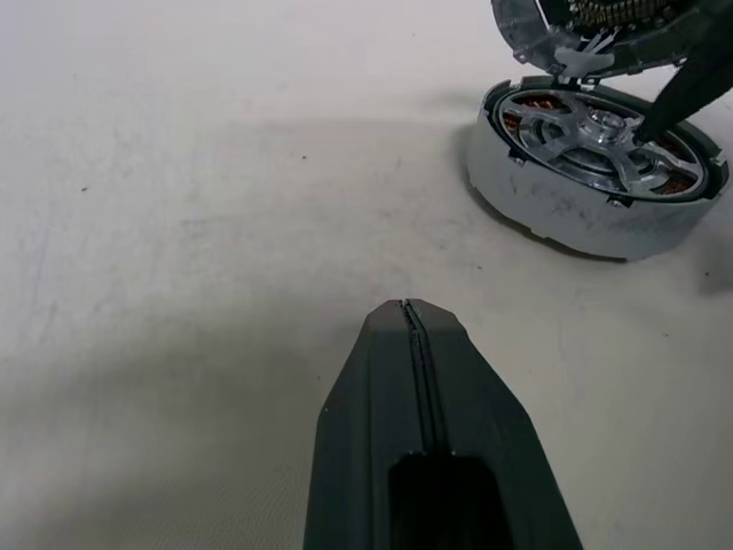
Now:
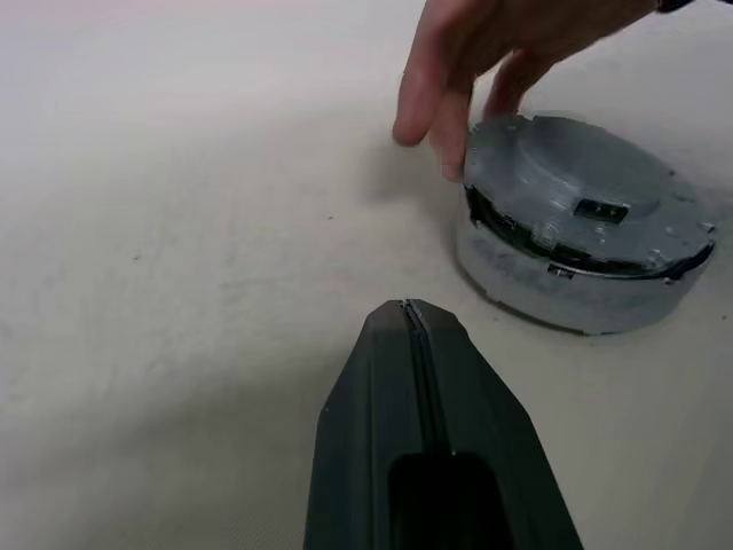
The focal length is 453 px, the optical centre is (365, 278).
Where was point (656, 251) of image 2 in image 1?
moved
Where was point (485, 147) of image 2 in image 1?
moved
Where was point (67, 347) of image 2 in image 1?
out of view
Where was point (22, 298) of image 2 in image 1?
out of view
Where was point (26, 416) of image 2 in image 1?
out of view
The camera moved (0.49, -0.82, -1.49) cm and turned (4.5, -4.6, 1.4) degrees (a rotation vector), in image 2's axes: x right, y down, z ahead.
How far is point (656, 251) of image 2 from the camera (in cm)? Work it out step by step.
Same point in image 1: it moved, so can't triangulate
Depth by eye ≈ 13.7 cm
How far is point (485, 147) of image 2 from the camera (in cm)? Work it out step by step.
Same point in image 1: it moved, so can't triangulate
Depth by eye ≈ 16.8 cm
